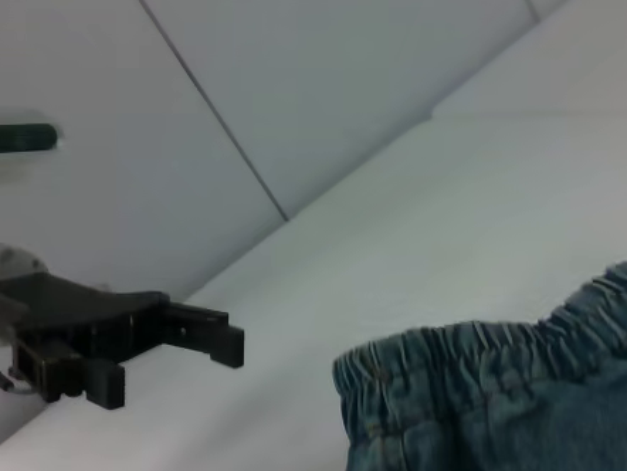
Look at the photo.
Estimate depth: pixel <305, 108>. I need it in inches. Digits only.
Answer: 37
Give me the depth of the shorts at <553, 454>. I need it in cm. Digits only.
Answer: 40
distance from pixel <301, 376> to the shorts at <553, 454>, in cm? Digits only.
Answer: 24
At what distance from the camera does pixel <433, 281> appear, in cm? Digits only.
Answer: 62
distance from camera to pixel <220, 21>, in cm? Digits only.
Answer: 88
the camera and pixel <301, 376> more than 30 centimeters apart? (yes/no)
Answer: yes
